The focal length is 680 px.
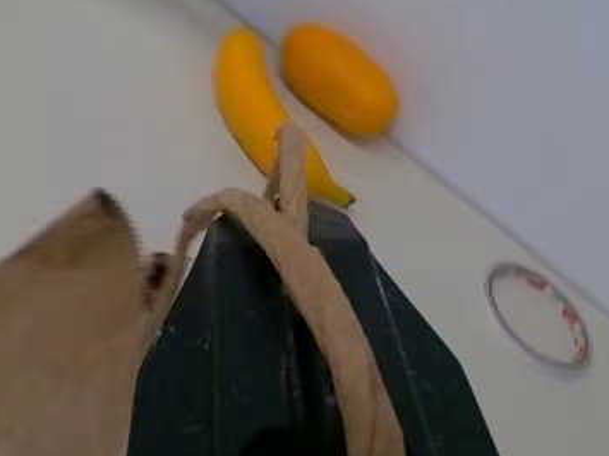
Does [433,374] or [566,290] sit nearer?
[433,374]

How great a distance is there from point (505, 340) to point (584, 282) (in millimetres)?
155

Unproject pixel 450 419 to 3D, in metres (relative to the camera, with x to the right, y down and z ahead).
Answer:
(0.013, 0.017, 0.064)

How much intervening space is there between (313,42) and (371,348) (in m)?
0.525

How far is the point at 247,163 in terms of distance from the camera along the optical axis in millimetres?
484

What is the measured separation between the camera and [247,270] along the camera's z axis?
0.241ft

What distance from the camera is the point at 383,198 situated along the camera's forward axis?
0.544 m

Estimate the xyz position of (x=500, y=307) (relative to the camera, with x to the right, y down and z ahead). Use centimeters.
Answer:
(14.0, 5.7, 52.9)

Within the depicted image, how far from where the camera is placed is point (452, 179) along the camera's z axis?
60.9 centimetres

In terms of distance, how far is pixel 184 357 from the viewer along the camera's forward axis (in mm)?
65

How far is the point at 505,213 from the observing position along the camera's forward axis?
610 millimetres

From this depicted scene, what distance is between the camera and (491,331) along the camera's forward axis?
50.7cm

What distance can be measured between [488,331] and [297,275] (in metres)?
0.457

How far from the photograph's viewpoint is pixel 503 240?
1.932 feet

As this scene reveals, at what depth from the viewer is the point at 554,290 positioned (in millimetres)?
578

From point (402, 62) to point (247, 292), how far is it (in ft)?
1.812

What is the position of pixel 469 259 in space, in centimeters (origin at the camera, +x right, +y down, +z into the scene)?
(12.4, 2.3, 55.0)

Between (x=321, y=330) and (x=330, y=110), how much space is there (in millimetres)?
511
